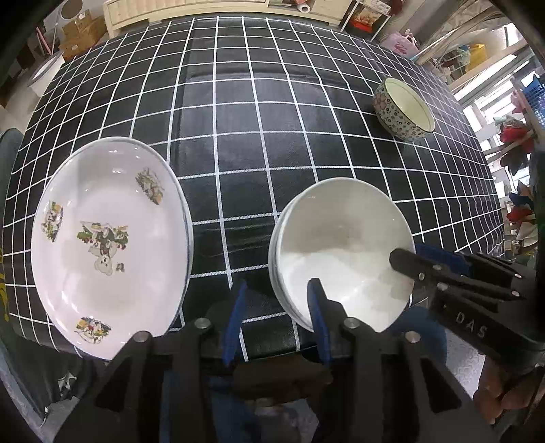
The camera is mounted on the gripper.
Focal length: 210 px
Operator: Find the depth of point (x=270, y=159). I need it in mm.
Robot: 209 mm.
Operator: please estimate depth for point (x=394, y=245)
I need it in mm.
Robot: 155 mm.
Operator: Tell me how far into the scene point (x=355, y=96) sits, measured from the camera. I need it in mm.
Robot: 262 mm.
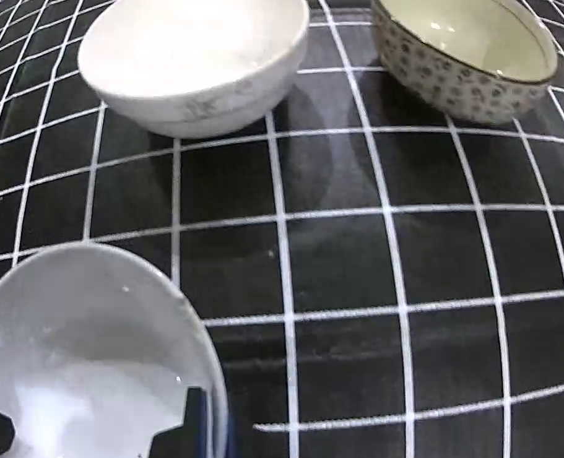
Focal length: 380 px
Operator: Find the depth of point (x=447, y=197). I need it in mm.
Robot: 190 mm.
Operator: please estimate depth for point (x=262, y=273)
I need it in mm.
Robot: 179 mm.
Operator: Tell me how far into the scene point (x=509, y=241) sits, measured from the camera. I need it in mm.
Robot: 179 mm.
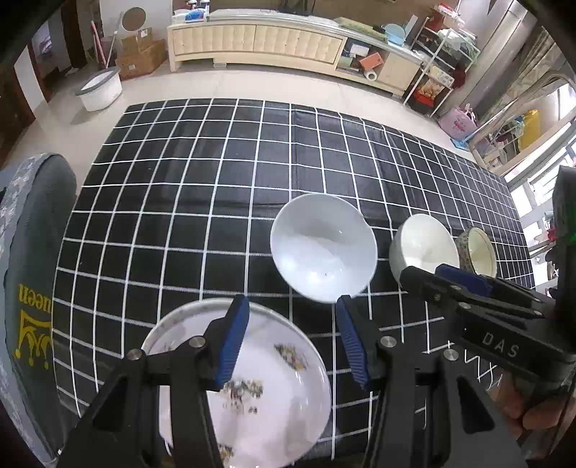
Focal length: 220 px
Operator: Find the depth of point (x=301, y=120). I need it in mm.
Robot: 358 mm.
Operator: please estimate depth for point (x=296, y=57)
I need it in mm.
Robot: 1075 mm.
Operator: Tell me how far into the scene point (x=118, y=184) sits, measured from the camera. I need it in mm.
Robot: 250 mm.
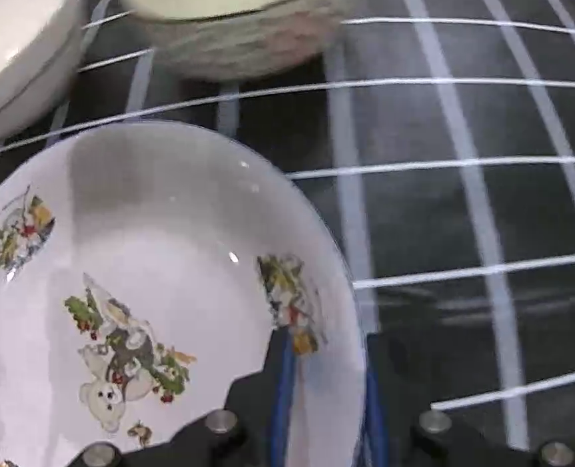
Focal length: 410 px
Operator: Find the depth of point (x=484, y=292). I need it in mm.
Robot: 137 mm.
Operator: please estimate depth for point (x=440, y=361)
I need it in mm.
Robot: 131 mm.
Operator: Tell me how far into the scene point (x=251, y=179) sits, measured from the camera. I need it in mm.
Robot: 129 mm.
